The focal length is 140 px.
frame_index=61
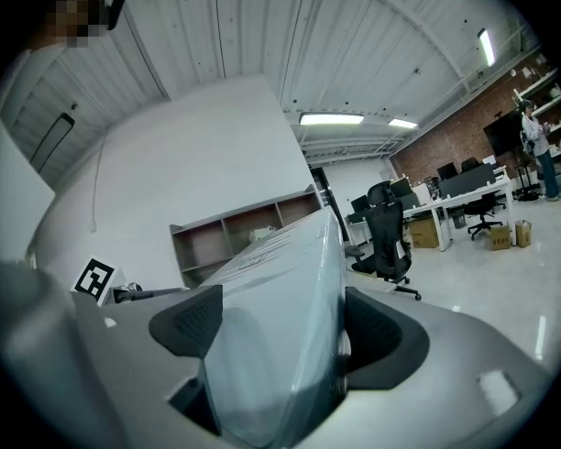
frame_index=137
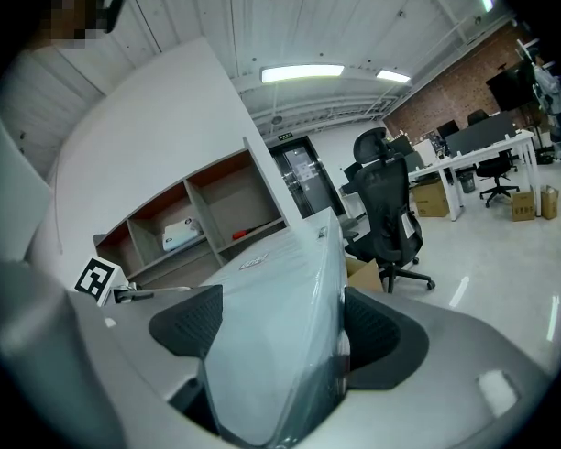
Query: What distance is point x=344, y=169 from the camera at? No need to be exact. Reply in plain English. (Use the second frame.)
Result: The estimated depth of point x=344, y=169 from the camera is 11ft.
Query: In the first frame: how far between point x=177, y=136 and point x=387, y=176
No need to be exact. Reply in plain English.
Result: A straight line from point x=177, y=136 to point x=387, y=176 would be 19ft long.
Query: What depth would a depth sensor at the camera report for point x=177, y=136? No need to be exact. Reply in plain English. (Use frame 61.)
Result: The estimated depth of point x=177, y=136 from the camera is 3ft.
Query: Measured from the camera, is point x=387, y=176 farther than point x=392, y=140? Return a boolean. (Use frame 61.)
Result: true
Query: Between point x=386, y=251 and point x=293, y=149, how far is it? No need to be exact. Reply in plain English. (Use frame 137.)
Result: Measured in 3D, the distance from point x=293, y=149 to point x=386, y=251 is 11ft.
